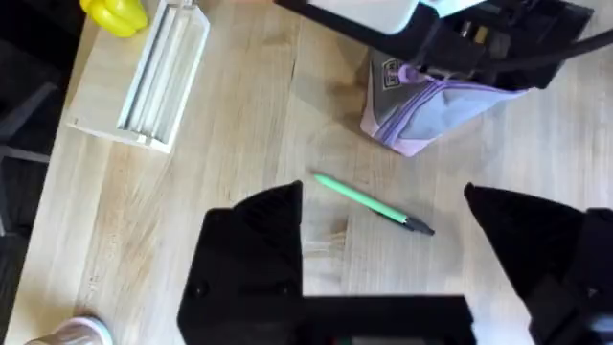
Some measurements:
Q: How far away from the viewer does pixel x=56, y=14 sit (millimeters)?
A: About 1598 mm
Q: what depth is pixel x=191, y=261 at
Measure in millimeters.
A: About 418 mm
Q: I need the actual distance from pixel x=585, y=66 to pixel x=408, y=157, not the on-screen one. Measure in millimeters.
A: About 219 mm
